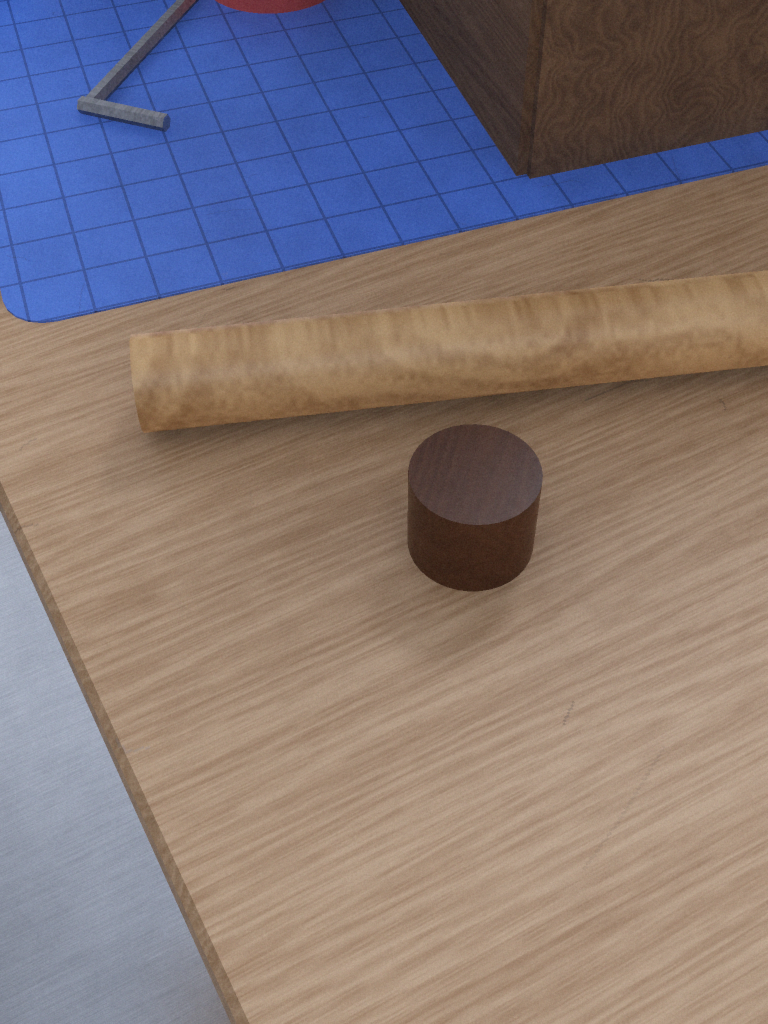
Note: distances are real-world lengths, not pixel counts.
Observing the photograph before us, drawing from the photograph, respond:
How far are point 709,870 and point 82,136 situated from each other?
11.83 inches

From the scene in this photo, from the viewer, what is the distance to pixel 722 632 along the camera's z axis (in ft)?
0.913

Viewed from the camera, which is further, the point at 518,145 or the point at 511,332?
the point at 518,145

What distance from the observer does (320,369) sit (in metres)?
0.304

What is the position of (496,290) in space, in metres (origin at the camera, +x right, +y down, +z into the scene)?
(0.032, -0.064, 0.354)

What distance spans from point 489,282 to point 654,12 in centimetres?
9.1

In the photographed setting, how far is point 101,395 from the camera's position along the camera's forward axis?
328mm

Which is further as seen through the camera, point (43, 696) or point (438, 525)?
point (43, 696)

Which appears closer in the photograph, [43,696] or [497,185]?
[497,185]

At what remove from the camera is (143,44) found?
0.431 m

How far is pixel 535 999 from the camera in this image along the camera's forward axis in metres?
0.227

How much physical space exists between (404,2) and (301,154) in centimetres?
9.8

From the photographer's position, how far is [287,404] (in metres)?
0.307

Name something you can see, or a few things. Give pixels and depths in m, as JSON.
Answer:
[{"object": "cylinder", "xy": [473, 506], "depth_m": 0.270}]

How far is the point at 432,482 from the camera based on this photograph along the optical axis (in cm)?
27.5

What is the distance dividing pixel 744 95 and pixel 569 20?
0.074 metres

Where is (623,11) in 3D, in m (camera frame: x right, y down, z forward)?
(0.069, -0.143, 0.352)

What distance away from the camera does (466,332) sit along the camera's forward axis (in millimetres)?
307
